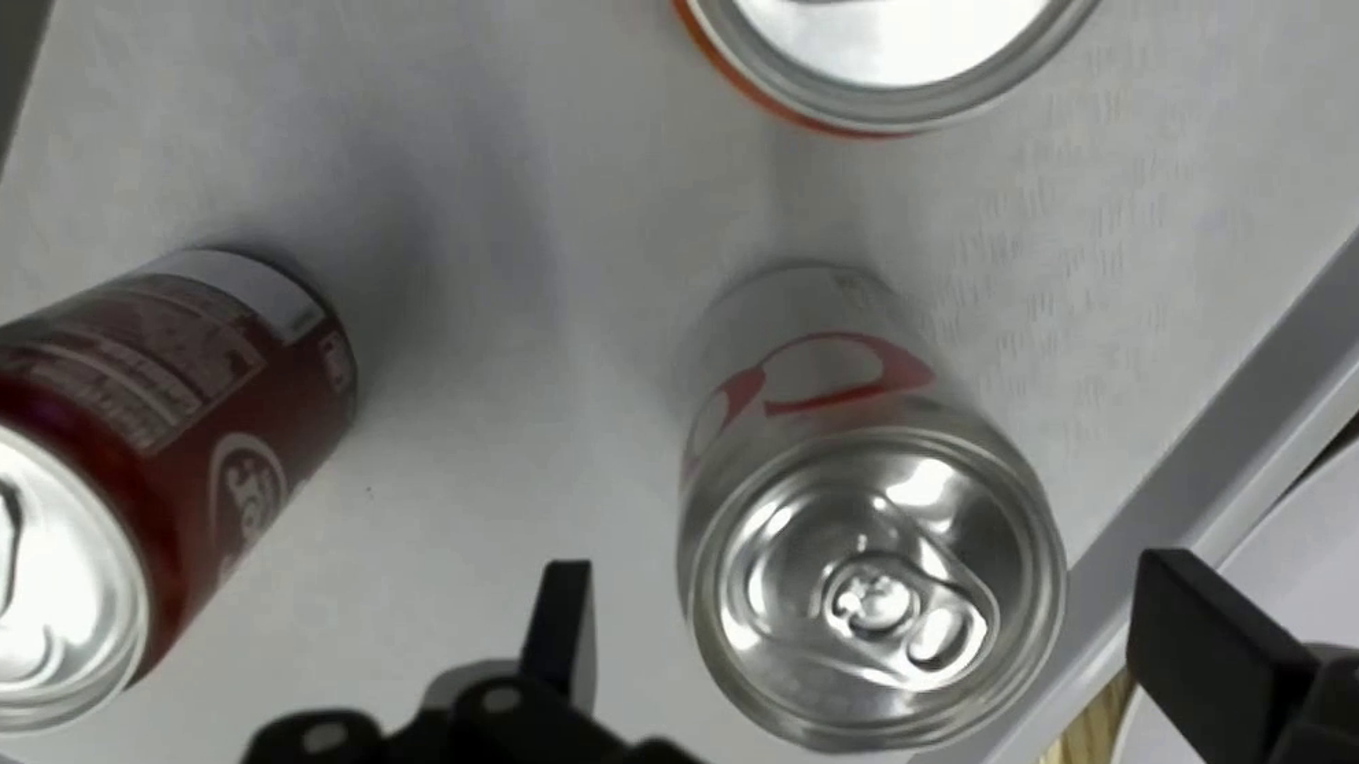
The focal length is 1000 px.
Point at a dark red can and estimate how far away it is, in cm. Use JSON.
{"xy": [106, 438], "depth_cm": 14.3}
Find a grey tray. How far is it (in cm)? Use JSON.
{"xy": [475, 479], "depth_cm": 25.0}
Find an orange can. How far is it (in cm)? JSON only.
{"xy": [886, 43], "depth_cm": 11.6}
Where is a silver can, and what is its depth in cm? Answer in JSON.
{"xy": [872, 590], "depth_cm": 14.2}
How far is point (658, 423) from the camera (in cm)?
24.3
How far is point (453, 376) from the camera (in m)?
0.239
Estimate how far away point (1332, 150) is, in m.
0.217
